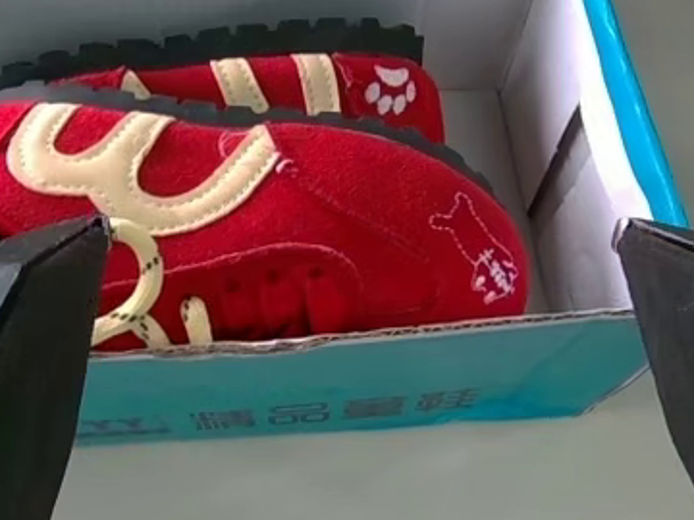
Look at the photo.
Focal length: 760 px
Which one is closer up, the spot at pixel (691, 266) or the spot at pixel (270, 407)?
the spot at pixel (691, 266)

I'd like the distance from the camera to the spot at pixel (523, 299).
19.3 cm

How far from the spot at pixel (201, 141) is the spot at pixel (54, 24)?
9.4 cm

Which of these two is further from the camera: the spot at pixel (201, 141), the spot at pixel (54, 24)?
the spot at pixel (54, 24)

How far back from the lens is the spot at pixel (282, 230)?
17.4 cm

Please estimate how far the spot at pixel (170, 224) lies from the spot at pixel (270, 407).
5.7 cm

